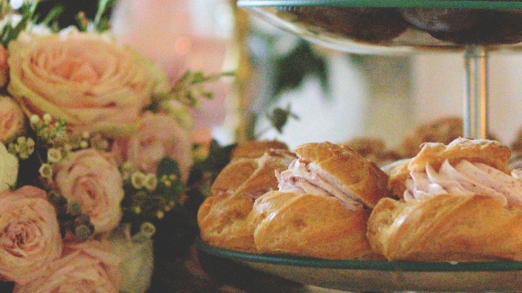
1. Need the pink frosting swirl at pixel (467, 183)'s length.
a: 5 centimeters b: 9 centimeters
a
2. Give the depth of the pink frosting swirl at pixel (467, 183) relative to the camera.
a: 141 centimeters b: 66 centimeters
b
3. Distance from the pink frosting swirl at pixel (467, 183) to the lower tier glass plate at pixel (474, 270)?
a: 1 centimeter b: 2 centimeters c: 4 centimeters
c
